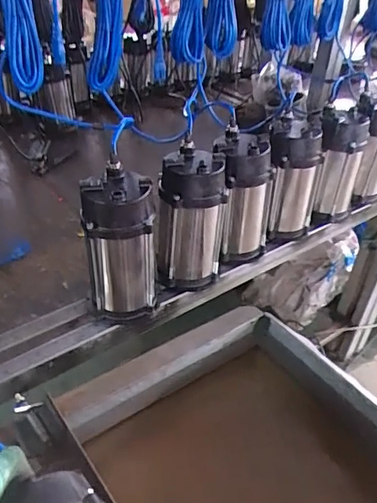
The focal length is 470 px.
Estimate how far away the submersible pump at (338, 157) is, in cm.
116.7
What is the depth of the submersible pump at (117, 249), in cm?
84.8
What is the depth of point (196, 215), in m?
0.87
